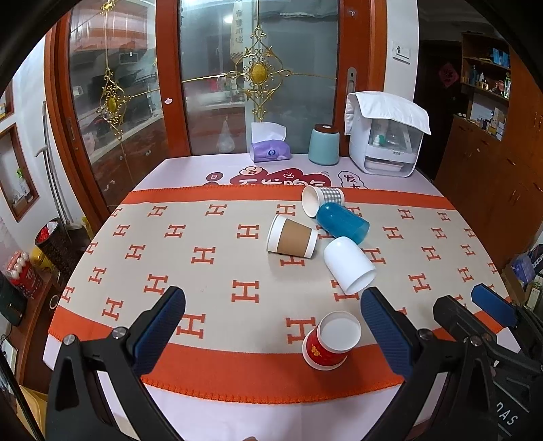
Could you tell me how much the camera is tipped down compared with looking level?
40 degrees
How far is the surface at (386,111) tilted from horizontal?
50 degrees
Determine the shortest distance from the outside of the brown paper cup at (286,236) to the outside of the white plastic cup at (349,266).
19 mm
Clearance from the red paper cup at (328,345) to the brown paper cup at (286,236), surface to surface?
142 mm
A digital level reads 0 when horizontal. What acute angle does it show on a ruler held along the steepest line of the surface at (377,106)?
50 degrees
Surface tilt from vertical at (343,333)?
88 degrees
